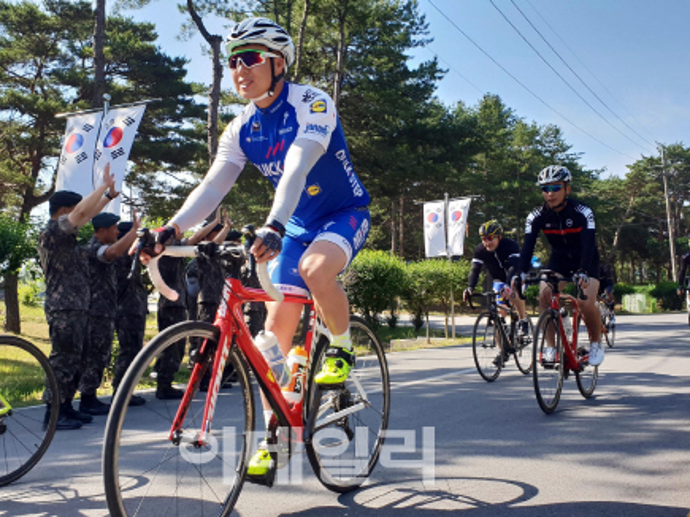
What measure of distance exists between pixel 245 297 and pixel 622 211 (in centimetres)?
7649

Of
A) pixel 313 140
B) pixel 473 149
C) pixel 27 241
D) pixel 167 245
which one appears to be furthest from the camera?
pixel 473 149

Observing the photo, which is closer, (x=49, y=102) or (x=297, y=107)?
(x=297, y=107)

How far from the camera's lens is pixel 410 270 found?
21.7 m

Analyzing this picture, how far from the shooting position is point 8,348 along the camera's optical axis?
4.35 metres

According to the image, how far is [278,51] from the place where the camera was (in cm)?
349

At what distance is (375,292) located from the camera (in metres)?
19.3

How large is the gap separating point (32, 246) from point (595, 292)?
9.64m

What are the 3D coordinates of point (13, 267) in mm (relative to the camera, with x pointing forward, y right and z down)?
(12437, -5827, 153)

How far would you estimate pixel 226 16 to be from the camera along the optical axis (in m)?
24.3

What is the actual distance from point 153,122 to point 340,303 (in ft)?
88.6

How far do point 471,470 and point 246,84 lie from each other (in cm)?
255

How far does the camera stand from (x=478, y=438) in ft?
17.1

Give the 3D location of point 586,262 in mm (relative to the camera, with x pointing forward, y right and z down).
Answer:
(6933, 2258, 37)

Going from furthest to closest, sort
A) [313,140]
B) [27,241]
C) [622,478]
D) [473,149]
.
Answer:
[473,149] > [27,241] > [622,478] > [313,140]

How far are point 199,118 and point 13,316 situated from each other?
39.3ft

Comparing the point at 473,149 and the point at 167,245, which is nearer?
the point at 167,245

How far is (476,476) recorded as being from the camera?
4.16m

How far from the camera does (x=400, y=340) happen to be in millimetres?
17849

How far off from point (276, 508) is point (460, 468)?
130 centimetres

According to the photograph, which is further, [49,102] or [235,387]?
[49,102]

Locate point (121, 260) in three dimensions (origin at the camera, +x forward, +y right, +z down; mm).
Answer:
(6743, -2115, 22)

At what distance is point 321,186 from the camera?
3.72m
